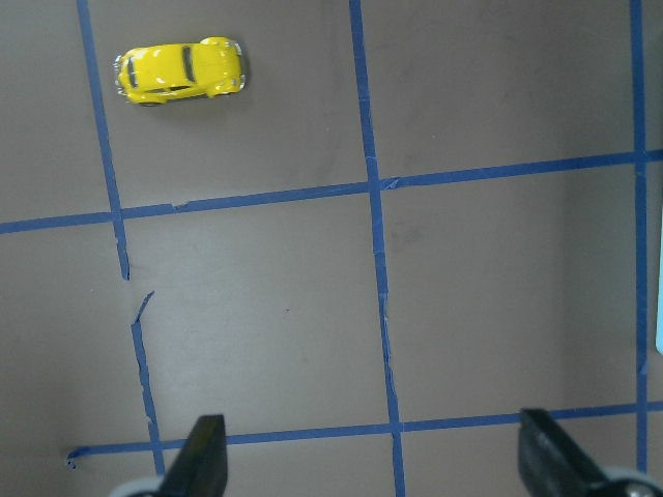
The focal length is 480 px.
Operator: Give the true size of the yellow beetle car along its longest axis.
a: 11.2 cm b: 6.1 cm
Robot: a
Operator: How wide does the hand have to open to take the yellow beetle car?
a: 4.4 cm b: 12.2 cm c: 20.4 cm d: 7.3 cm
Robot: a
